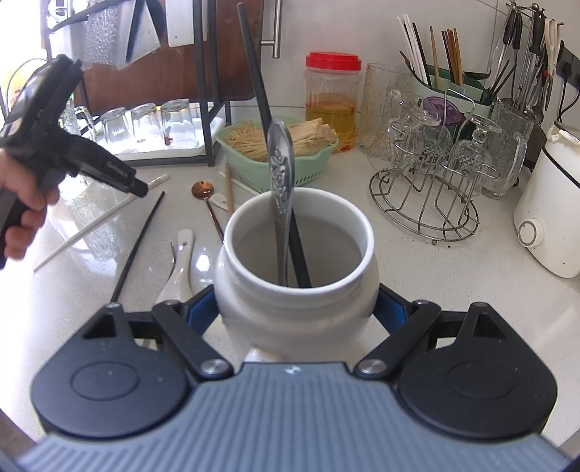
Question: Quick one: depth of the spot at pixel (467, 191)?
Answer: 14.6 in

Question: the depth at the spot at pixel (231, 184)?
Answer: 14.5 in

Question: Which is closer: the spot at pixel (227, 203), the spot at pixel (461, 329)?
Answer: the spot at pixel (461, 329)

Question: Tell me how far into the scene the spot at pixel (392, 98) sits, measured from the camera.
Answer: 14.7 in

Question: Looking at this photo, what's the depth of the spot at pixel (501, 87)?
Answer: 14.1 in

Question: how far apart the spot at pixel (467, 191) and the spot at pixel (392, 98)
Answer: 7.7 in

